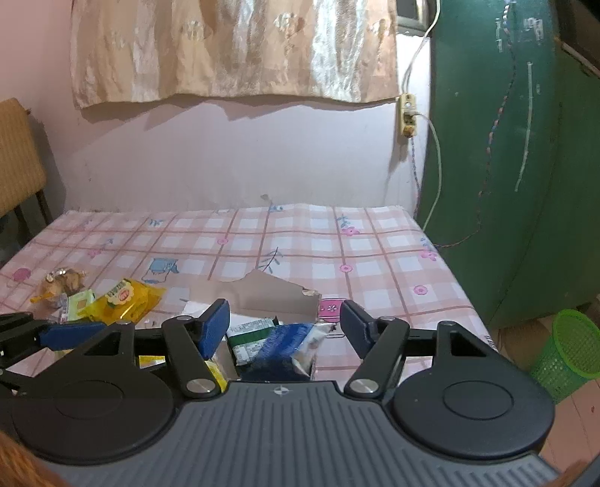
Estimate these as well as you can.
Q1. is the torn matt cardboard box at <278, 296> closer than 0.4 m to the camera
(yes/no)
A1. Yes.

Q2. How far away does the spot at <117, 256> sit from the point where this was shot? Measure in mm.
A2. Approx. 422 mm.

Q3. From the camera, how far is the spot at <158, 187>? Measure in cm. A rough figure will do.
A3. Approx. 102 cm.

